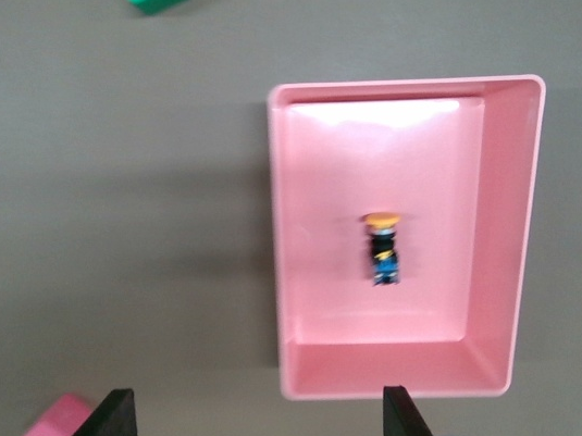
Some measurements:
How much do the fingers need to go left or right to get in line with the toy figurine near (382, 247) in metres? Positive means right.
0.12
How far should the end effector advance along its axis to be level with the toy figurine near (382, 247) in metres?
0.32
Does the ray from the fingers go within 0.01 m of the bin near (280, 249)? True or false?
false
